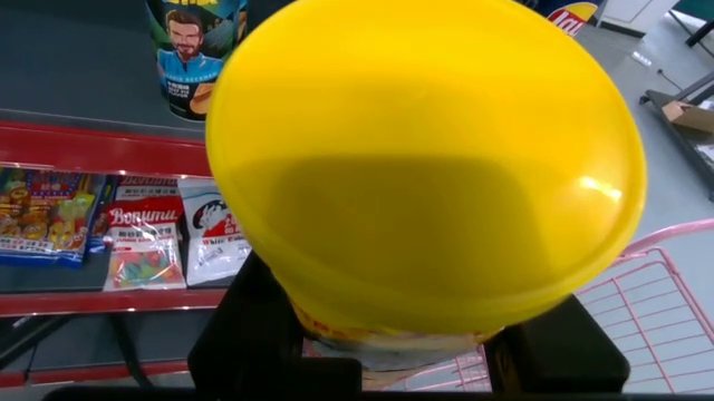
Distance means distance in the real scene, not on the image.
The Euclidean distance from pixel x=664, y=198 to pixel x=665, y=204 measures 1.6 inches.
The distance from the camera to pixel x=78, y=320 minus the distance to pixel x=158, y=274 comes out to 10.2 inches.
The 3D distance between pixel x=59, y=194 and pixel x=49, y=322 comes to 16.6 inches.
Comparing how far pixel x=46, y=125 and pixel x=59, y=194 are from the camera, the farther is pixel x=59, y=194.
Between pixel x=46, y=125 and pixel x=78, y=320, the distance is 32.4 inches.
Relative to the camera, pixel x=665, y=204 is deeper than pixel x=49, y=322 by 58.3 inches.
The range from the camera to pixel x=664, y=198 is 93.0 inches.
